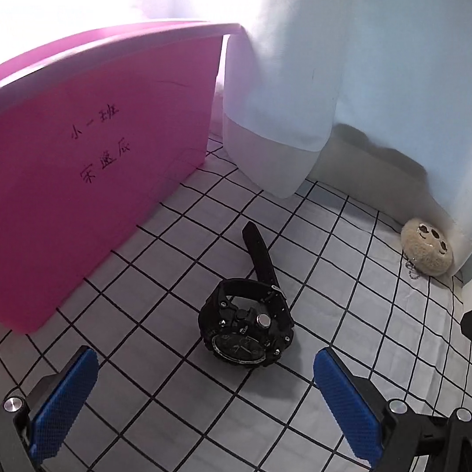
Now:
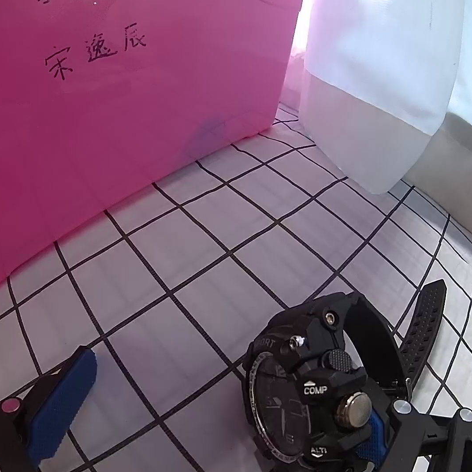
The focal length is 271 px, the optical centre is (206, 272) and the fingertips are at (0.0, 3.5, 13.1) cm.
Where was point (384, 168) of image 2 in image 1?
[287, 180]
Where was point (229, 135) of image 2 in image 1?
[178, 178]
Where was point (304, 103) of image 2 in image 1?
[225, 136]
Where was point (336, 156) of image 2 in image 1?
[253, 176]
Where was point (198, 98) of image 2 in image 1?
[157, 167]
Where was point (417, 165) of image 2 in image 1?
[315, 168]
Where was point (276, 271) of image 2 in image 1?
[225, 266]
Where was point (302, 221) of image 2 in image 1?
[235, 231]
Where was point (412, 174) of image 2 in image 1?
[314, 174]
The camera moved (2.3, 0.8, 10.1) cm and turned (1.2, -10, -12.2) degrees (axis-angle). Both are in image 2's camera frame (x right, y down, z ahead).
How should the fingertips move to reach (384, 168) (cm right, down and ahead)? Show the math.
Match in image 1: (287, 180)
Lens distortion: too large to triangulate
Estimated depth ≈ 16.4 cm
Right of the camera ≈ 13.7 cm
Down from the camera ≈ -8.0 cm
From the fingertips = (right, down, depth) - fingertips = (13.7, -8.0, 16.4) - (0.0, 3.5, 13.1) = (13.7, -11.5, 3.3) cm
If I closed now, would that point be between the fingertips? no
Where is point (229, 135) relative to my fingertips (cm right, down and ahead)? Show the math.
Match in image 1: (178, 178)
Lens distortion: too large to triangulate
Estimated depth ≈ 18.9 cm
Right of the camera ≈ 1.8 cm
Down from the camera ≈ -10.5 cm
From the fingertips = (right, down, depth) - fingertips = (1.8, -10.5, 18.9) - (0.0, 3.5, 13.1) = (1.8, -14.0, 5.8) cm
If I closed now, would that point be between the fingertips? no
